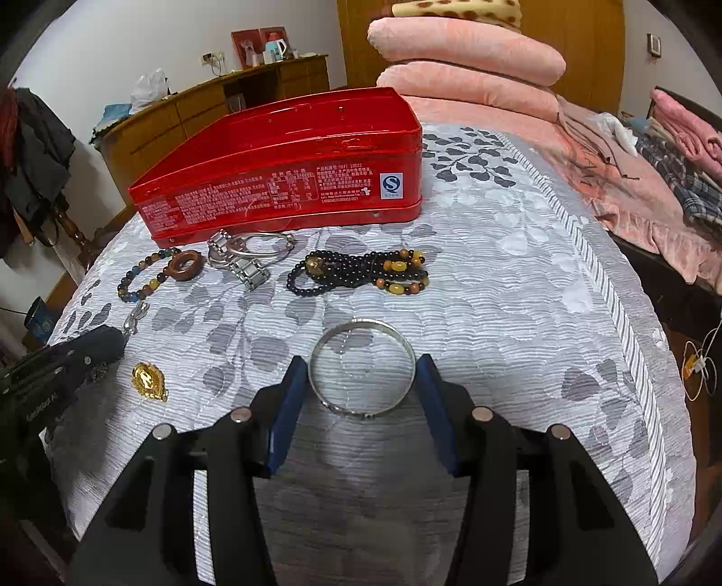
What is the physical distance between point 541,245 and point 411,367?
134mm

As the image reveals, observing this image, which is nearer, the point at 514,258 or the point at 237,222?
the point at 514,258

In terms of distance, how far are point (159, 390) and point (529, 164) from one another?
1.325 ft

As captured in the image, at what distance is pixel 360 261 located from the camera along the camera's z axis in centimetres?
15.6

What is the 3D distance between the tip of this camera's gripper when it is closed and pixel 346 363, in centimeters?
1.0

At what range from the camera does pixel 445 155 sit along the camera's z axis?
272mm

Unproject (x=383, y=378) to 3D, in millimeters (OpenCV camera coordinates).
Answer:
(9, 37, 122)

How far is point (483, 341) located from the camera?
12.8cm

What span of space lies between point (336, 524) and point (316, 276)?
0.13 meters

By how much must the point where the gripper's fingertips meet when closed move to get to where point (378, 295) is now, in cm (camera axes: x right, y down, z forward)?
(0.8, -3.7, 2.4)

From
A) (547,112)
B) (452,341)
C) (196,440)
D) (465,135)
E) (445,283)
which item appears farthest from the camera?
(547,112)

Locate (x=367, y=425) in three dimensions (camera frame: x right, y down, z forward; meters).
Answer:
(0.002, 0.055, 0.109)

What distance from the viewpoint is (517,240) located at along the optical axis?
17.4cm

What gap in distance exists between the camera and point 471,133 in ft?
1.08

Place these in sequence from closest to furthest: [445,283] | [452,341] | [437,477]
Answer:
[437,477], [452,341], [445,283]

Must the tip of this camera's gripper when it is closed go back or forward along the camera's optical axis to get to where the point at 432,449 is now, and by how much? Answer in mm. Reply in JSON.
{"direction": "back", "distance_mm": 31}

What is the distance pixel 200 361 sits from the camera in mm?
134

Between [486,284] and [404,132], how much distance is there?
103mm

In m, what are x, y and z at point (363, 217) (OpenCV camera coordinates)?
(0.001, -0.056, 0.193)

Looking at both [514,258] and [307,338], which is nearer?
[307,338]

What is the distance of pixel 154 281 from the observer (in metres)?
0.17

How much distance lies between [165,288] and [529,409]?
0.24 meters

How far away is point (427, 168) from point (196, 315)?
240mm

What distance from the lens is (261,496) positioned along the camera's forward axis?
88 millimetres

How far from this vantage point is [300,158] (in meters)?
0.16

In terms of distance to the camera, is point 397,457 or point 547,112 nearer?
point 397,457

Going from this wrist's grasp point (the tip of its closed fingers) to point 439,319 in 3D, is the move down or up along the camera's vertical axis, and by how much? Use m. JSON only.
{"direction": "up", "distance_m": 0.024}
